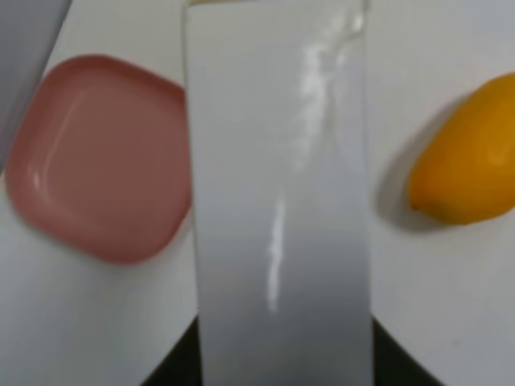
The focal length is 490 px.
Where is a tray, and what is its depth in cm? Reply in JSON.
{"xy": [96, 160], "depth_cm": 34.5}
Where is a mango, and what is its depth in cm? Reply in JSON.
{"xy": [466, 160], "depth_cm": 27.2}
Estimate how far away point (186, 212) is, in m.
0.332
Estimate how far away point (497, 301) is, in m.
0.320
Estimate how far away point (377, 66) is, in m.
0.339
